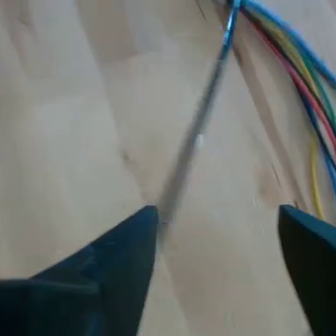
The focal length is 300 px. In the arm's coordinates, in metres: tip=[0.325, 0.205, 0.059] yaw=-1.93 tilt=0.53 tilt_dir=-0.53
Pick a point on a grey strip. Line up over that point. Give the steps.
Grey strip: at (192, 140)
Going straight down, the gripper lands at: (198, 220)
Offset right in the picture ≈ -0.004 m
Offset up in the picture ≈ 0.050 m
Picture right, in the arm's axes = (cos(yaw), sin(yaw)) = (cos(-1.93), sin(-1.93)) = (-0.352, -0.936)
Picture up, in the arm's axes = (-sin(yaw), cos(yaw)) = (0.936, -0.352)
Move = offset right × picture right + offset up × picture up = -0.004 × (-0.352, -0.936) + 0.050 × (0.936, -0.352) = (0.048, -0.014) m
Goal = tip + move = (0.325, 0.205) + (0.048, -0.014) = (0.373, 0.191) m
Length of the move = √(0.048² + (-0.014)²) = 0.050 m
Lined up before moving (within 0.02 m)? 0.050 ≥ 0.02, so no
